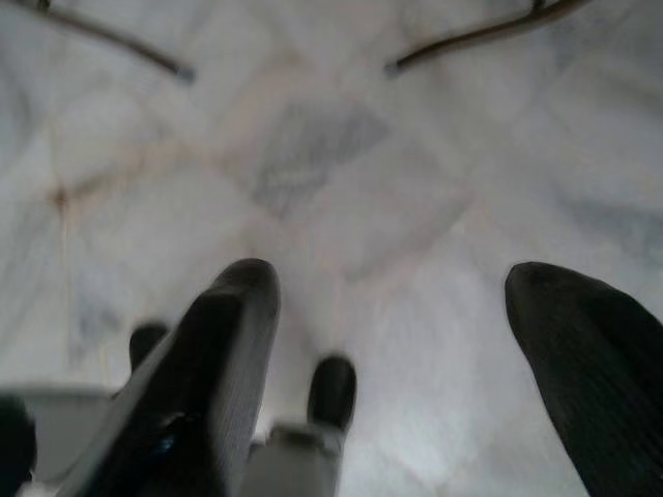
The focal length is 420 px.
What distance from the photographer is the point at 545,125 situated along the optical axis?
79.6cm

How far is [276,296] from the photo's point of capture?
10.4 cm

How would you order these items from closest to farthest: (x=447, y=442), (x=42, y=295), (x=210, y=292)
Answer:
(x=210, y=292) < (x=447, y=442) < (x=42, y=295)

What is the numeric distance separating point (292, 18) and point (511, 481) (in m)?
0.912

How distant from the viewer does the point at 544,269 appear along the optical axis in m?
0.091

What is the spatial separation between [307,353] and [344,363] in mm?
62

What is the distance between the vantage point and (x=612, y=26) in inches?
34.05

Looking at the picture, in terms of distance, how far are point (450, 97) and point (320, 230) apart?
0.353 metres

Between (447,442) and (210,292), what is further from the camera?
(447,442)

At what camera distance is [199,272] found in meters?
0.702

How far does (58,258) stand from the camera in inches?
28.60

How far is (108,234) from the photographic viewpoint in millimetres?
728

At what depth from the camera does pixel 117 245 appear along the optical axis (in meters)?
0.722

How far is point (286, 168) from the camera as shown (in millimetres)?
727

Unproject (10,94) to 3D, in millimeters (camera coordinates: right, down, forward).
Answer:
(-651, -304, 840)

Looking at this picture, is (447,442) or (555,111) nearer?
(447,442)

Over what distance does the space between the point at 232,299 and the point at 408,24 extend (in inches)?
35.11

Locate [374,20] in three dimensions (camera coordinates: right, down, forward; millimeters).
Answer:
(83, -448, 829)

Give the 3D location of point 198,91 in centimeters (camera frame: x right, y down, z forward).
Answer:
(-25.9, -29.5, 80.2)

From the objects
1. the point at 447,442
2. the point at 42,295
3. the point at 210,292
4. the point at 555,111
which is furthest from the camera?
the point at 555,111

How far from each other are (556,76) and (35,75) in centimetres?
105.8

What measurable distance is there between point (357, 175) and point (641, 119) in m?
0.600

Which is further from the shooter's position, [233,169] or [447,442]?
[233,169]
